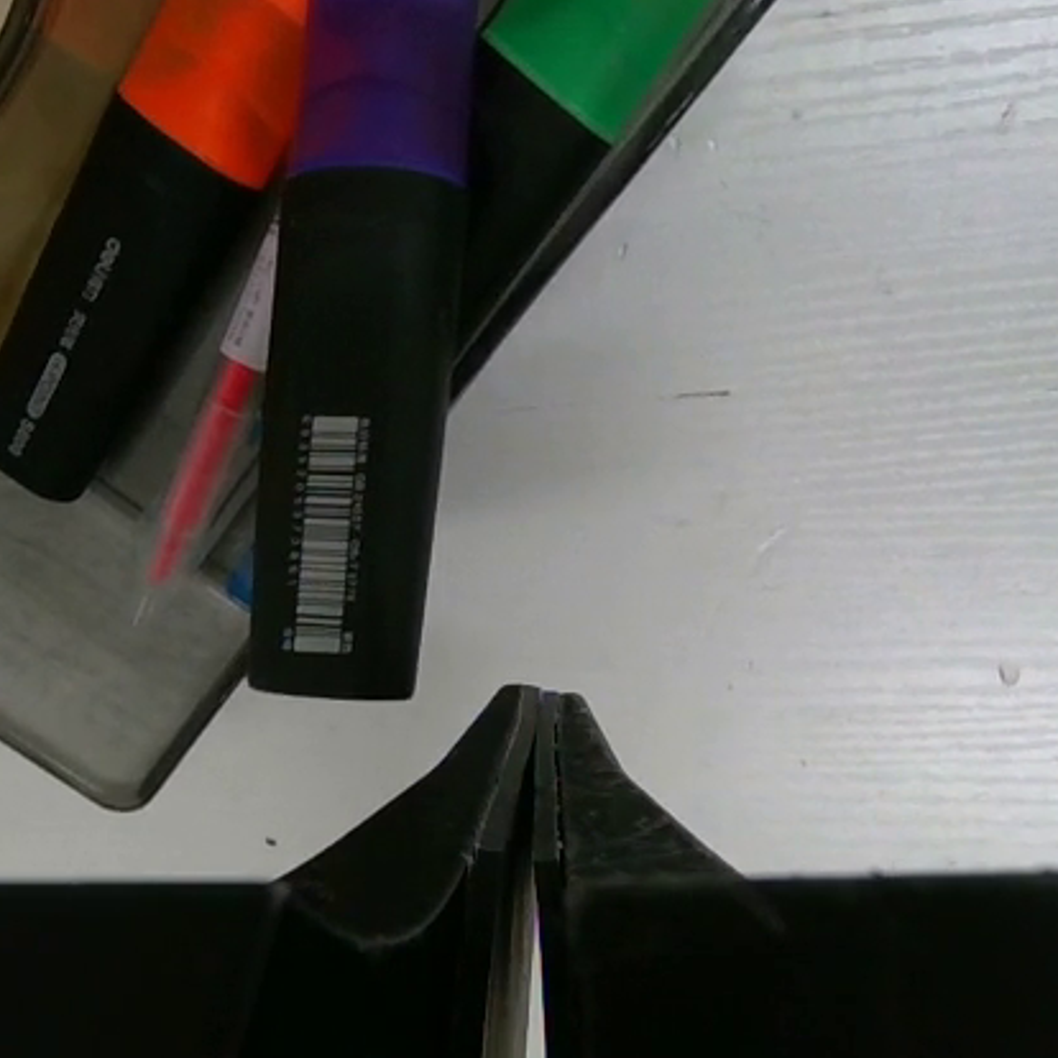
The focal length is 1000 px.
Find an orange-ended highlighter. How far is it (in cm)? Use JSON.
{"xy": [192, 139], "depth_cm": 16.2}
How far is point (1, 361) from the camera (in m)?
0.182
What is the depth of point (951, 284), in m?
0.174
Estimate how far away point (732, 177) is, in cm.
17.2
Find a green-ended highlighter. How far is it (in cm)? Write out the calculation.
Location: (578, 49)
Edge pixels: (476, 72), (599, 164)
Apparent span = sqrt((599 - 476)^2 + (164 - 72)^2) = 154 px
True span: about 2.3 cm
Depth = focal length * true span / apparent span = 1000 * 2.3 / 154 = 14.9 cm
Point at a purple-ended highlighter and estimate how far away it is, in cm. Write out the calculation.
Location: (374, 200)
Edge pixels: (275, 324), (454, 340)
Apparent span = sqrt((454 - 275)^2 + (340 - 324)^2) = 180 px
True span: about 2.5 cm
Depth = focal length * true span / apparent span = 1000 * 2.5 / 180 = 13.9 cm
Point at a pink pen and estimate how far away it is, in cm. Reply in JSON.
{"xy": [215, 438], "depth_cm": 17.6}
